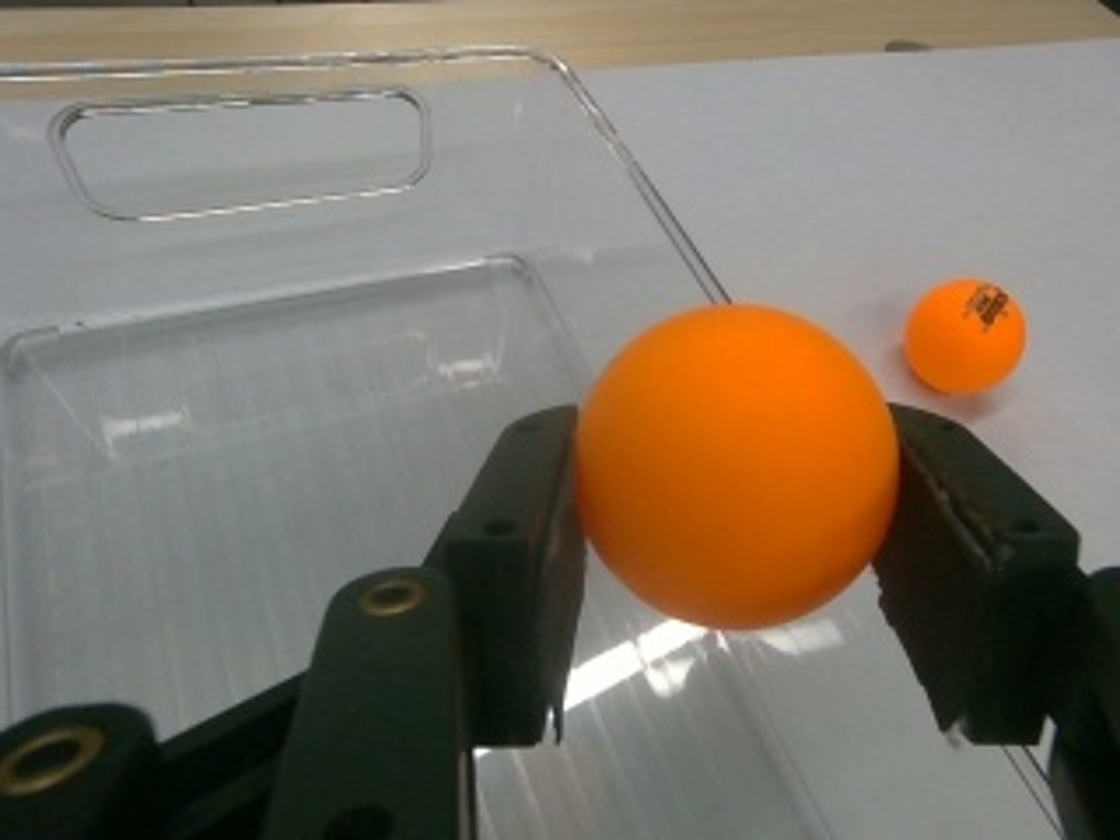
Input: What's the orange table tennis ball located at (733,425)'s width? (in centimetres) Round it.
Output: About 3cm.
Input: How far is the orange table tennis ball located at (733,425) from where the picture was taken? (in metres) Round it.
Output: About 0.07m.
